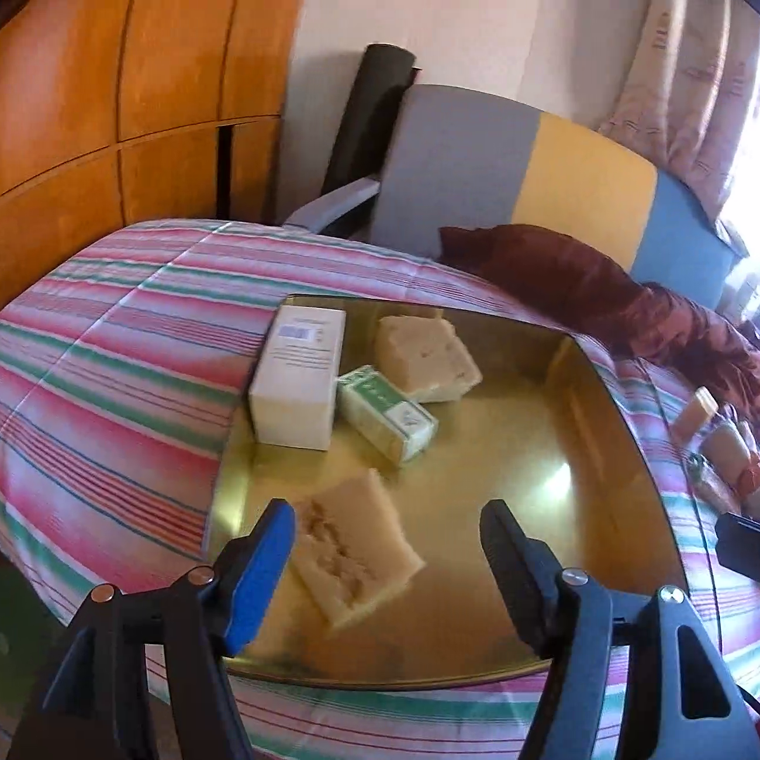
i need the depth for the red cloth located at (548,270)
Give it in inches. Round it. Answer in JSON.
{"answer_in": 16}
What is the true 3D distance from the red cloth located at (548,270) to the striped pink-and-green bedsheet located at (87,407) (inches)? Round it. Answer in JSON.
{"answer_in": 21}
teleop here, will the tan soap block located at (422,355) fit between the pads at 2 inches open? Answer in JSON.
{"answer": false}
